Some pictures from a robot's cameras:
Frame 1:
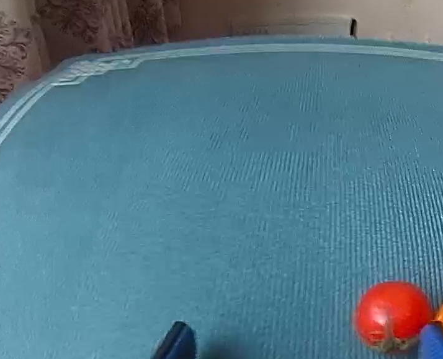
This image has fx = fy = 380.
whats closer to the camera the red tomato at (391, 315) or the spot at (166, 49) The red tomato at (391, 315)
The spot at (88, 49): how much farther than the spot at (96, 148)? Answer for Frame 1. 35.0 centimetres
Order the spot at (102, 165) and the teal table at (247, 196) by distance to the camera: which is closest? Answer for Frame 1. The teal table at (247, 196)
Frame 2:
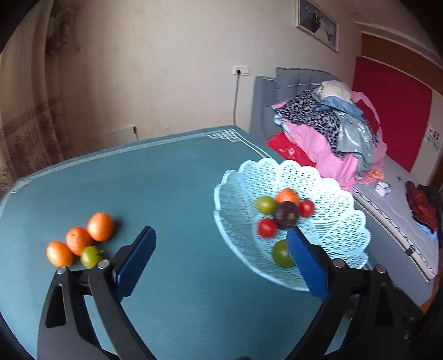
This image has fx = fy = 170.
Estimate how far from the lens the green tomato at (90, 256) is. 14.6 centimetres
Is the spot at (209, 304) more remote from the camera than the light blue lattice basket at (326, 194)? No
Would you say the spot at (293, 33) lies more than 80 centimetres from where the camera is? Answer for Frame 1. Yes
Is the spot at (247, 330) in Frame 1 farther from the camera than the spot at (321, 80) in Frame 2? No
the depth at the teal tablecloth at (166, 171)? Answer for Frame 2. 31.9 centimetres
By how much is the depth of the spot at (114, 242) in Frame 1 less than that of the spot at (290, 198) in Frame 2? 6.3 centimetres
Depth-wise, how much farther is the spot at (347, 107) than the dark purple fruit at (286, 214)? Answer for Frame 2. 72.2 centimetres
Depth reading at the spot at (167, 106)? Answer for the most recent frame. 123.6 centimetres
